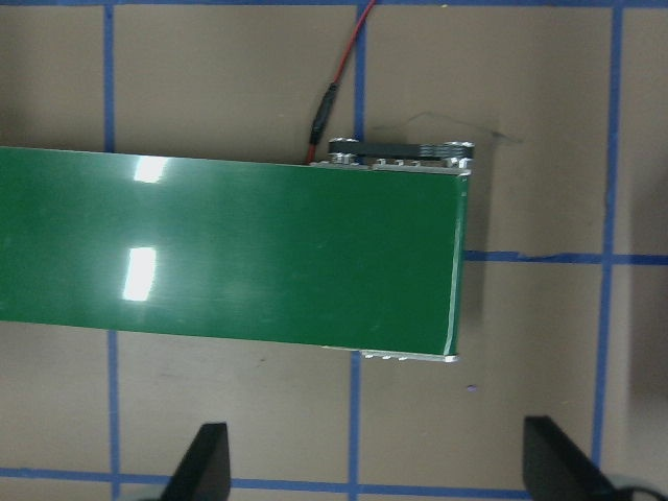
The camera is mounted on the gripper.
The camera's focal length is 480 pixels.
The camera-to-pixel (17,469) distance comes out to 19.8in.
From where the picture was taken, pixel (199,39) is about 18.2in away.
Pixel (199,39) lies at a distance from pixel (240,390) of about 13.7in.
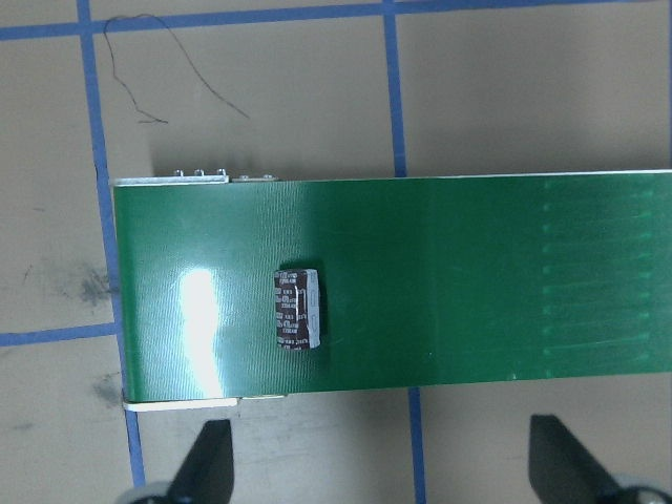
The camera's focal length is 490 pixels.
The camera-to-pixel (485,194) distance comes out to 13.7in.
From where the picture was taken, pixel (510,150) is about 16.3in away.
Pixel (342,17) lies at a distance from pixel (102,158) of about 8.9in.
